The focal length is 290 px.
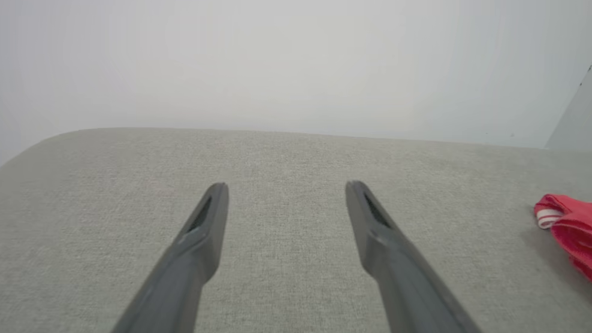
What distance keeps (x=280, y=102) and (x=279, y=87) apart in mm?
32

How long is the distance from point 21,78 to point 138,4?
279mm

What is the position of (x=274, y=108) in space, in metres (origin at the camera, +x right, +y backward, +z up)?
(-0.045, -0.600, 0.121)

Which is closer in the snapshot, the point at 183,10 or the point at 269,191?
the point at 269,191

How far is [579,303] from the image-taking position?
0.760 ft

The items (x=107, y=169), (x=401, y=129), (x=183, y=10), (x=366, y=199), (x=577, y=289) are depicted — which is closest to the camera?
(x=366, y=199)

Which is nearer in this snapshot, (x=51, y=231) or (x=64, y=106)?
(x=51, y=231)

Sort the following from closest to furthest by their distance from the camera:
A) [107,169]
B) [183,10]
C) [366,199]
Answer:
[366,199] → [107,169] → [183,10]

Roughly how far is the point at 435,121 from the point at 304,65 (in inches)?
12.63

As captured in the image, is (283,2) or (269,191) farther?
(283,2)

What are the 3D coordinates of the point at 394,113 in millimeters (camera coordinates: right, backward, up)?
(210, -634, 115)

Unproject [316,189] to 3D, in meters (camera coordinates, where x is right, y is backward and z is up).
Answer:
(0.022, -0.320, -0.024)

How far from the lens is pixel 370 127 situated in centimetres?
64.5

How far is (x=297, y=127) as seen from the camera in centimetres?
62.9

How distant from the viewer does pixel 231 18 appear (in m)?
0.498

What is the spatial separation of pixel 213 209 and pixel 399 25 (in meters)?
0.561

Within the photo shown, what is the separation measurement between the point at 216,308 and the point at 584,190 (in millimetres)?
445

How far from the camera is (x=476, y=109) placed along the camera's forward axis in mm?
650

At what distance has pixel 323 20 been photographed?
1.680 ft

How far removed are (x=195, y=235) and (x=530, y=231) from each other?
0.332 metres

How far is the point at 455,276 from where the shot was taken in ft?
0.792

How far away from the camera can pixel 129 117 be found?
1.913 feet

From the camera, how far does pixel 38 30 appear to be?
47.9cm
